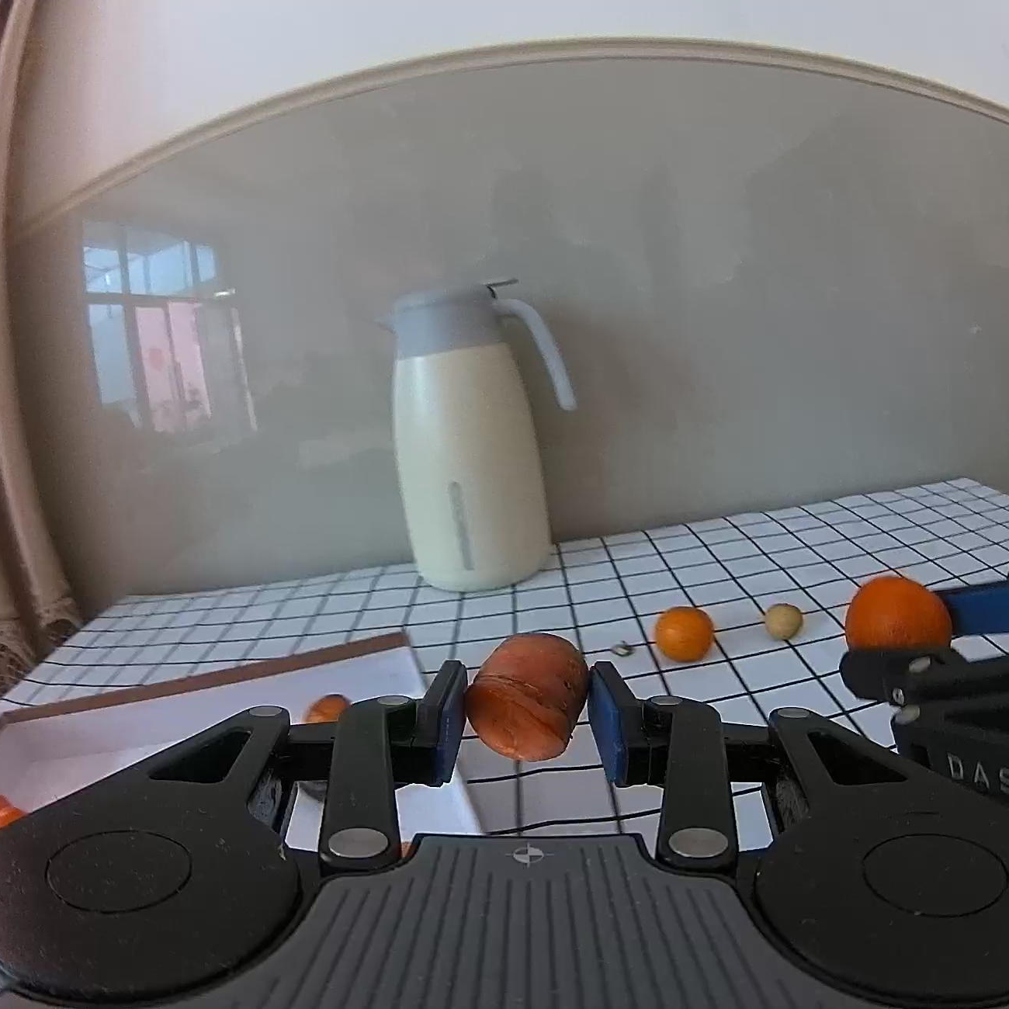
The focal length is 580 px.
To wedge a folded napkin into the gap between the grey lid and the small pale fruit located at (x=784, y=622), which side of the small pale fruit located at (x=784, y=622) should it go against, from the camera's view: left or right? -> left
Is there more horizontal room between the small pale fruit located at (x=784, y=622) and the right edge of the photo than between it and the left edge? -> no
